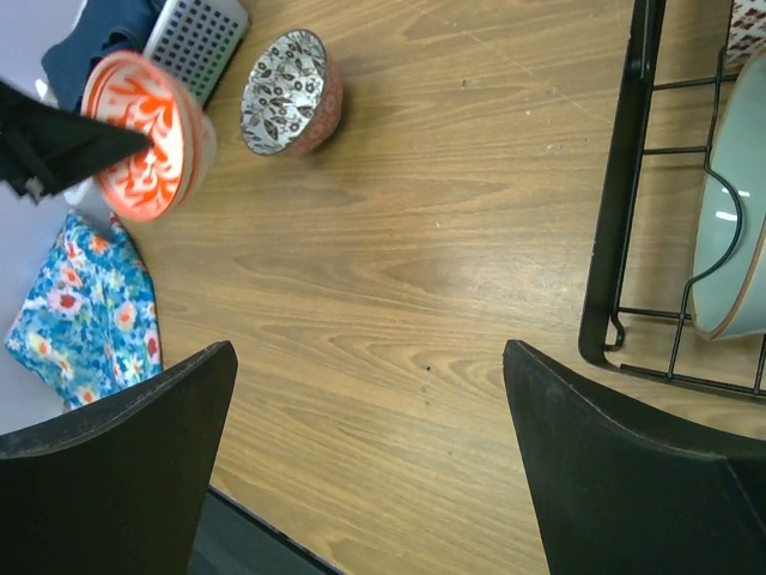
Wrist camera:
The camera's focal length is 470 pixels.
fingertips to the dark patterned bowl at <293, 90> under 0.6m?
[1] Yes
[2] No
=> [1]
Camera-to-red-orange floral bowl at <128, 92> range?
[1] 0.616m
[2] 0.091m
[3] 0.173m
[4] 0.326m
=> [4]
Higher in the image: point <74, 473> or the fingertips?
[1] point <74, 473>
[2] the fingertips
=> [2]
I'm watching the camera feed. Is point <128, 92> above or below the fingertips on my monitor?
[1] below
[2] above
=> [2]
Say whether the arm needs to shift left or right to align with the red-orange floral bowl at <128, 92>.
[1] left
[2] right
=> [1]
